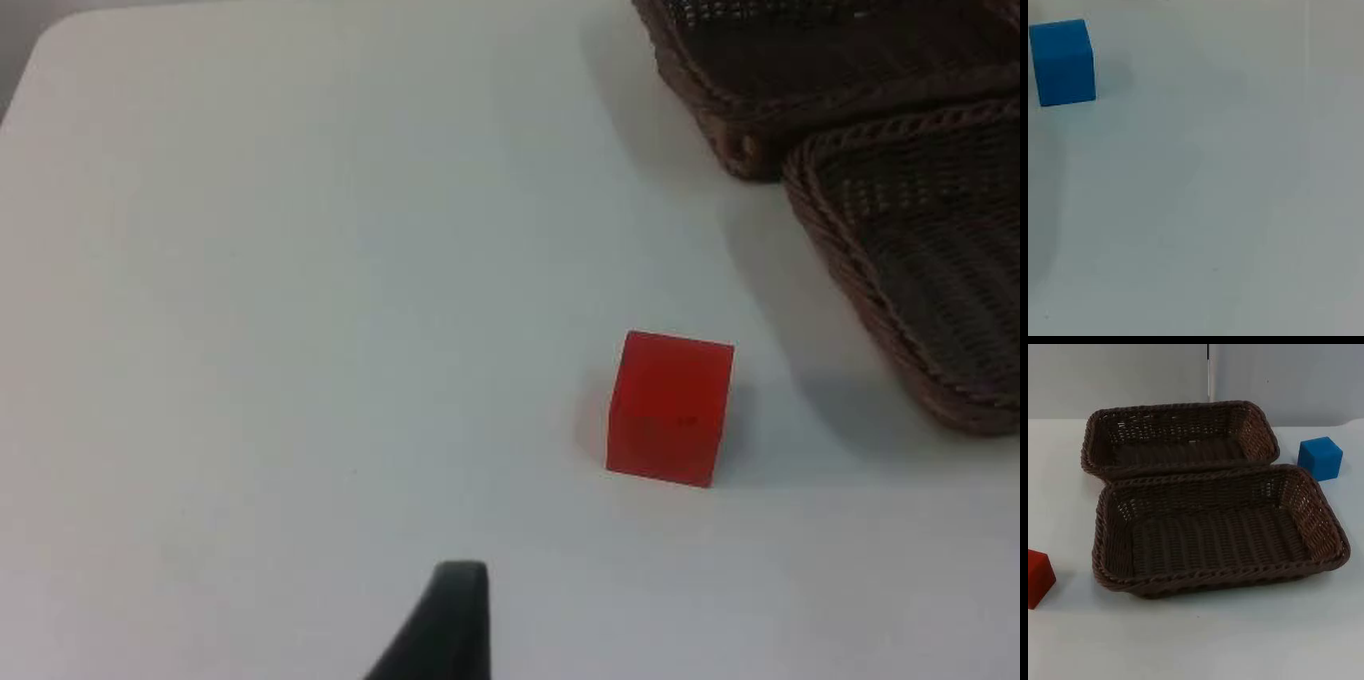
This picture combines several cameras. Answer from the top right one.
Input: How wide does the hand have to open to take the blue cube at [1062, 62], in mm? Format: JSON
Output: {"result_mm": 50}
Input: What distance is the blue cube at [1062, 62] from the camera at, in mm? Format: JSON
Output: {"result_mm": 584}
